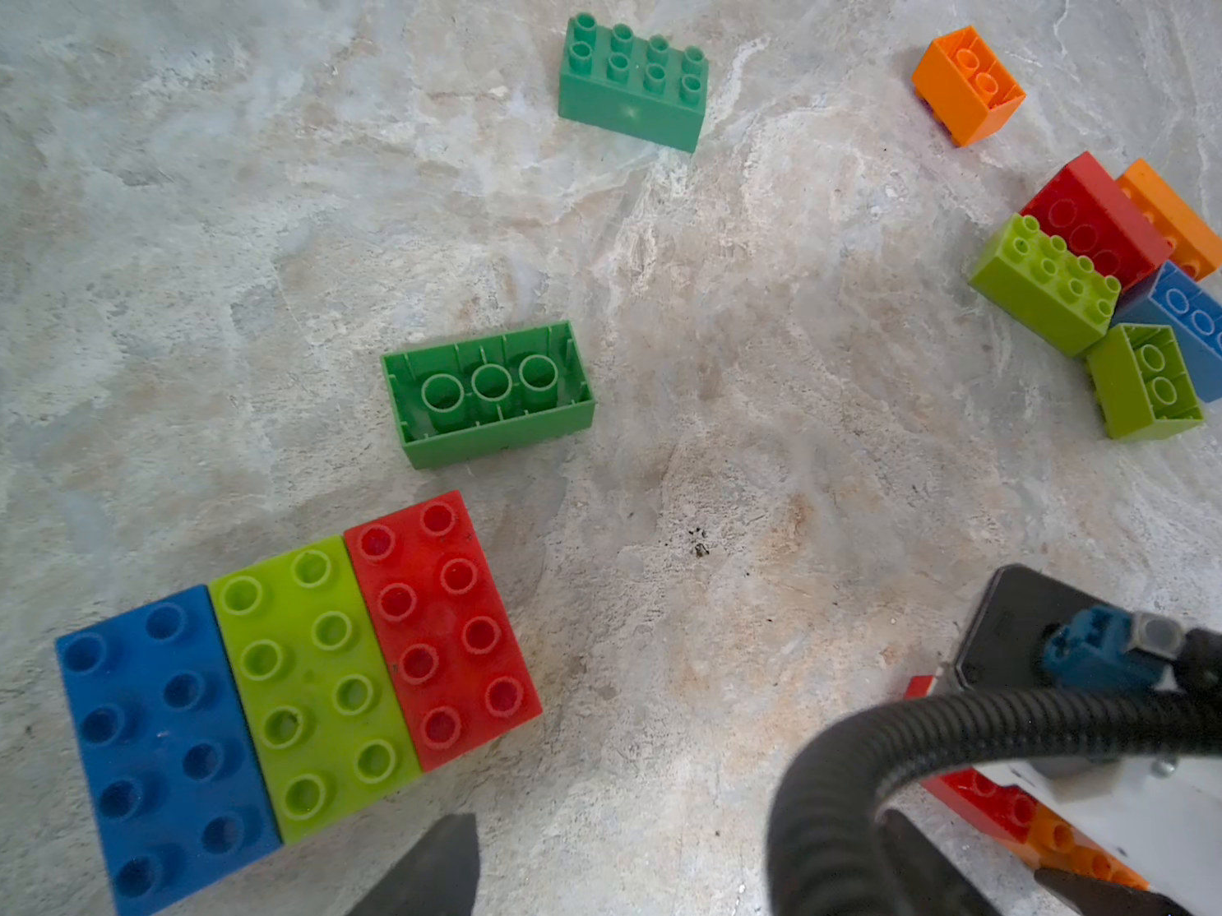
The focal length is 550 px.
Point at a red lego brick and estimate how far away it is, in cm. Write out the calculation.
Position in the image: (443, 623)
Endpoints: (398, 512), (484, 743)
Span in the image = √((484 − 398)² + (743 − 512)²) = 246 px
Actual span ≈ 6.1 cm
Distance from the camera = focal length × actual span ÷ span in the image = 550 × 6.1 ÷ 246 = 13.6 cm
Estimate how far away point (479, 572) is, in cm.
15.0
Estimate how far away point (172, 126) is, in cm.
20.5
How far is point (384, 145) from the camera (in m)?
0.222
